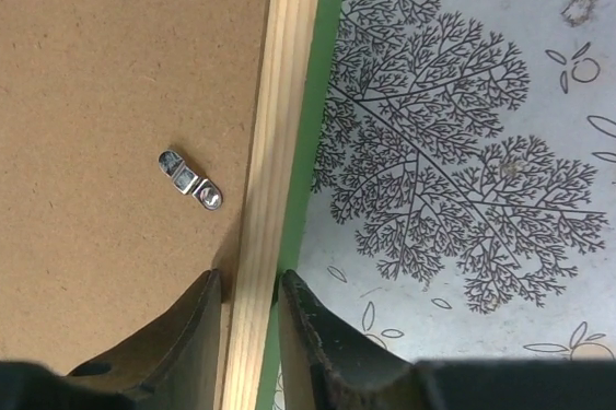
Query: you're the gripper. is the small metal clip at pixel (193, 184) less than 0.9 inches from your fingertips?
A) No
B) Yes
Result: A)
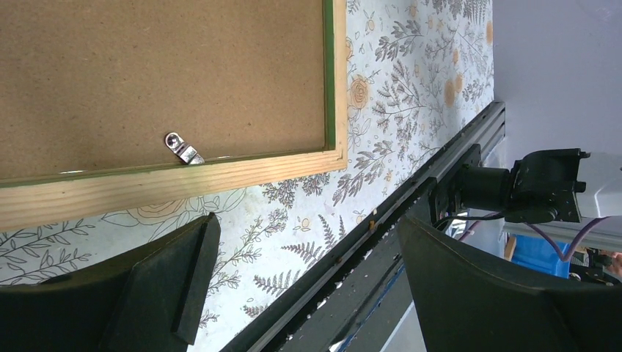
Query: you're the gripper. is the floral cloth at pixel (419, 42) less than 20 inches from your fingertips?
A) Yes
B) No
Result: A)
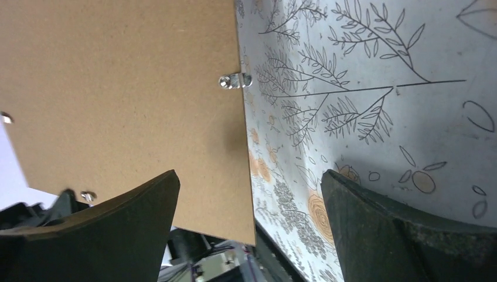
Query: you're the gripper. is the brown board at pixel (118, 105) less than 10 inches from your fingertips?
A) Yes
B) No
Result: A)
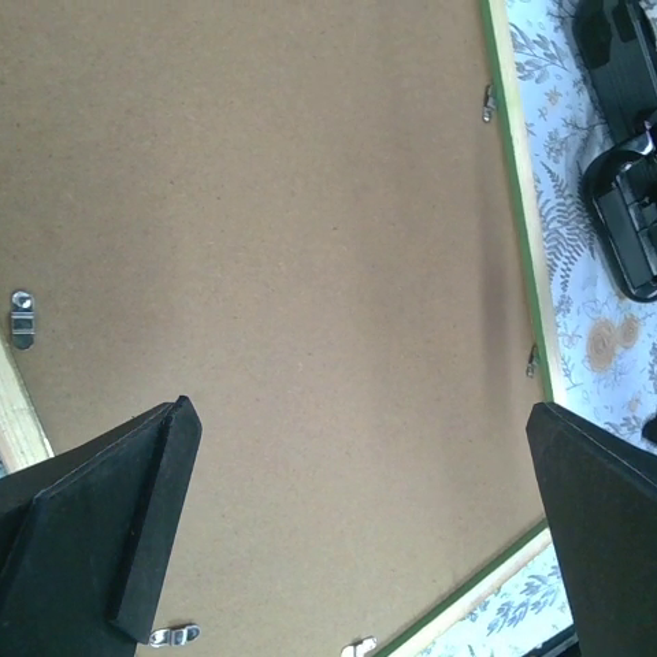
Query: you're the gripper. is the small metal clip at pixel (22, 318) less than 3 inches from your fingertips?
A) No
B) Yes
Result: A)
